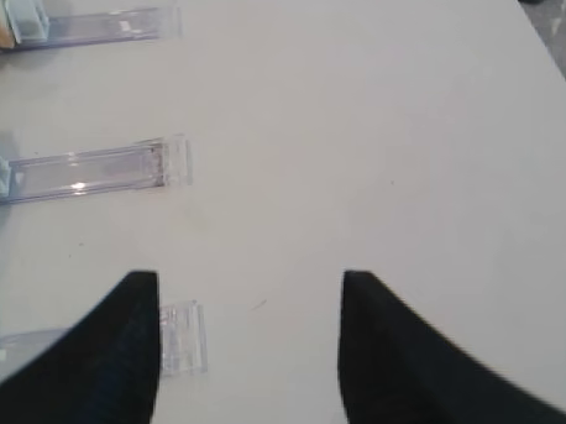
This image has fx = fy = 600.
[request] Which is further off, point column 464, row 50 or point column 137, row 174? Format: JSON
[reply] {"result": "point column 464, row 50"}
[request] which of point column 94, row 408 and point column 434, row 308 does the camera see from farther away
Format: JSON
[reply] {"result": "point column 434, row 308"}
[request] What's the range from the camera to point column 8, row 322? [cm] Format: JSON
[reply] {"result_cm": 30.7}
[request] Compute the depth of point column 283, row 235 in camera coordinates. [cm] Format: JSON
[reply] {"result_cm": 34.4}
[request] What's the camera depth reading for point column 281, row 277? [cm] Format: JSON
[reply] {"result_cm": 32.7}
